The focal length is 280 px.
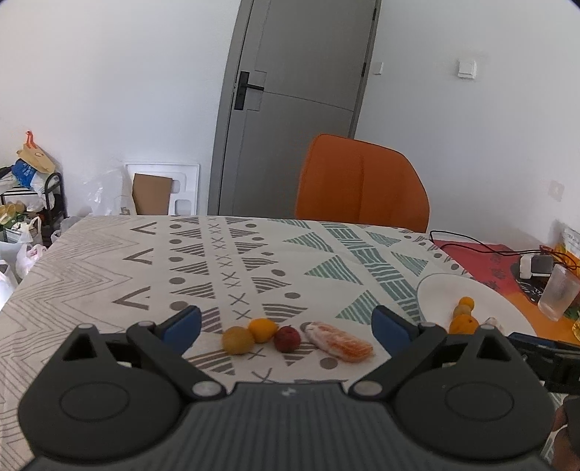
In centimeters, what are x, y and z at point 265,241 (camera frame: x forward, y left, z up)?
(41.6, 3.7, -0.8)

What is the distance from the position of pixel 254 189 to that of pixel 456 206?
1.164m

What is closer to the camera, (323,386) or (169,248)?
(323,386)

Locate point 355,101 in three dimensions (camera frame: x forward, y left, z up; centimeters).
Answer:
(161.7, -42.9, 88.5)

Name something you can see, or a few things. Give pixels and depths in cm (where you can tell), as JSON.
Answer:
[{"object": "orange chair", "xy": [361, 185], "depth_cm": 82.5}, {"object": "rack", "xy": [48, 201]}, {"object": "yellow-brown fruit", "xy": [237, 340], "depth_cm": 21.7}, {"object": "black cable", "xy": [475, 244]}, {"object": "grey door", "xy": [291, 104], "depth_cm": 152.0}, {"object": "small orange fruit", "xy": [263, 330], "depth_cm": 23.6}]

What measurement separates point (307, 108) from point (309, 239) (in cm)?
136.6

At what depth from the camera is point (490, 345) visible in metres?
0.072

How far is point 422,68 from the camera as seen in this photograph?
1.082 m

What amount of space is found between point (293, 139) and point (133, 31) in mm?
1213

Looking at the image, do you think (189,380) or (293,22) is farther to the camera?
(293,22)

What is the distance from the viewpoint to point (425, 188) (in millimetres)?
1145

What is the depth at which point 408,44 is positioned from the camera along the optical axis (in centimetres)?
114.7

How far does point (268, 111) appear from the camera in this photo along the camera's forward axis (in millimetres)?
1504

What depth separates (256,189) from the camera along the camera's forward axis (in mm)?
1692

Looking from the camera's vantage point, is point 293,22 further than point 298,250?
Yes

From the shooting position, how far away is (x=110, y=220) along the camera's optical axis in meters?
0.388

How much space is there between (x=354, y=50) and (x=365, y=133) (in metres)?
0.581

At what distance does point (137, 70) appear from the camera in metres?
1.158
